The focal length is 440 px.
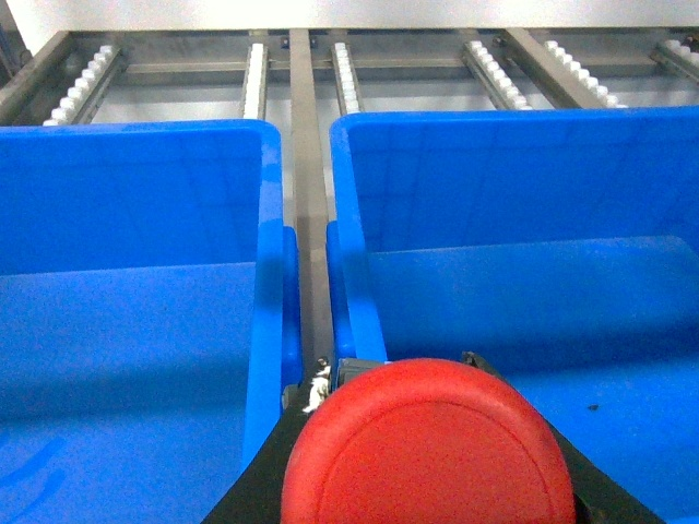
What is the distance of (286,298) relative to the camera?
0.814 feet

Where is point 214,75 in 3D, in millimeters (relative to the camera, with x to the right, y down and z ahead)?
(-294, -399, 873)

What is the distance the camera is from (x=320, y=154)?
58.9cm

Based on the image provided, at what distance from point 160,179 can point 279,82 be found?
597mm

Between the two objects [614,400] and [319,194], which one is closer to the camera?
[614,400]

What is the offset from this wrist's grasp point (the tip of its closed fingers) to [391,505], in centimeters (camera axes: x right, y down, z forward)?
(-0.5, 0.9, -4.0)

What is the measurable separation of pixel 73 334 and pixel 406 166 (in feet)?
1.110

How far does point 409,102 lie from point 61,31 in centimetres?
68.0

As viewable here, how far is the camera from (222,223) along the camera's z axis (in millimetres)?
412

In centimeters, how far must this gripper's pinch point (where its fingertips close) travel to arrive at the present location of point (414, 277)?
35.9

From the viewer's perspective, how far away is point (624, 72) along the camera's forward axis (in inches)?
38.45

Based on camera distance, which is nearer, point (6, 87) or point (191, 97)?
point (6, 87)

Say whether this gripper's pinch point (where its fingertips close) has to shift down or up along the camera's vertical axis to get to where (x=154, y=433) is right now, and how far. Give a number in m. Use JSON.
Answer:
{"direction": "down", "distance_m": 0.103}

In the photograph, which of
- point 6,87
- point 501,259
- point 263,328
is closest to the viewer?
point 263,328

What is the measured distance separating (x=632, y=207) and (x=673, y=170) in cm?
5.0

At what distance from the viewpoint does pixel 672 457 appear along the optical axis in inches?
13.91

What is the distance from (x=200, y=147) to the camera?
1.156 feet

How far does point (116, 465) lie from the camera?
1.088 ft

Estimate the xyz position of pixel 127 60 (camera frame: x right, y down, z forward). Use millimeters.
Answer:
(-457, -420, 851)

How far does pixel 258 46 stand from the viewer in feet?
2.799

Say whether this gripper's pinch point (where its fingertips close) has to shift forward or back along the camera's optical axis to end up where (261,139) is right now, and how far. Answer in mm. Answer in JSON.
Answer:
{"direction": "forward", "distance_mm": 249}

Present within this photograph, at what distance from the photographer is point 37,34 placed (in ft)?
2.707

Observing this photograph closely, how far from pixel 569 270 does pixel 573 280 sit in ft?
0.043

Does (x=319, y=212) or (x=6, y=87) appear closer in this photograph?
(x=319, y=212)

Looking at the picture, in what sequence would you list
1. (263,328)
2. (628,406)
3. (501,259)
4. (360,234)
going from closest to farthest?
(263,328) → (360,234) → (628,406) → (501,259)

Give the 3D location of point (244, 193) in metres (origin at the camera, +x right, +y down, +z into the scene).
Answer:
(-0.104, -0.072, 0.389)

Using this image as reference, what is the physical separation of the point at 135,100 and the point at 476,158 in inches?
31.27
